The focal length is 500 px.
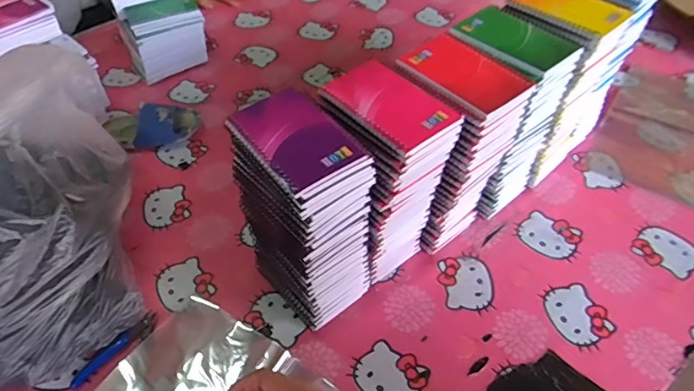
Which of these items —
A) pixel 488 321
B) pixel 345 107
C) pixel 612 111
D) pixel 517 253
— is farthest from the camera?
pixel 612 111

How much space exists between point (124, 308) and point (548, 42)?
24.23 inches

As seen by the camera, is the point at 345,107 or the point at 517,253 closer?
the point at 345,107

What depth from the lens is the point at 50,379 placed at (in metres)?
0.60

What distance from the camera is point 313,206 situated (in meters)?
0.47

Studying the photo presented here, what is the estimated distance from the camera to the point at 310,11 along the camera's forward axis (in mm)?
1199

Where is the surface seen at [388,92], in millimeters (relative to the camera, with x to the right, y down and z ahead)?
(43, -107, 528)

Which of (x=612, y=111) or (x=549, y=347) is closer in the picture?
(x=549, y=347)

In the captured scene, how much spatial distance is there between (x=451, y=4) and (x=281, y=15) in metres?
0.41

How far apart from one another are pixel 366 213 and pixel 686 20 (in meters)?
1.09

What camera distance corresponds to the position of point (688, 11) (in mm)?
1221

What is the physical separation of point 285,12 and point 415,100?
77.1cm

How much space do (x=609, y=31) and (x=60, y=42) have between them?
35.25 inches

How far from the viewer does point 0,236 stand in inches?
20.75

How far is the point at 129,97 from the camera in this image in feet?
3.25

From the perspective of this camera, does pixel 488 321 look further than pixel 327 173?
Yes

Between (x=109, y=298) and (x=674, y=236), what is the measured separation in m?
0.81

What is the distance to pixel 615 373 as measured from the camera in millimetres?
634

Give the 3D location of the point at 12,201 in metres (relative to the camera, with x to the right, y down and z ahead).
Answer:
(-0.381, 0.007, 0.548)

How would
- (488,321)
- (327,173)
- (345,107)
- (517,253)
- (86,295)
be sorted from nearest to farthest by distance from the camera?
(327,173)
(345,107)
(86,295)
(488,321)
(517,253)

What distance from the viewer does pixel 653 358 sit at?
650 millimetres

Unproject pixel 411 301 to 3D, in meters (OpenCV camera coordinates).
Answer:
(0.087, 0.145, 0.688)

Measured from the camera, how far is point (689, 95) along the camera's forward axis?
3.477 feet
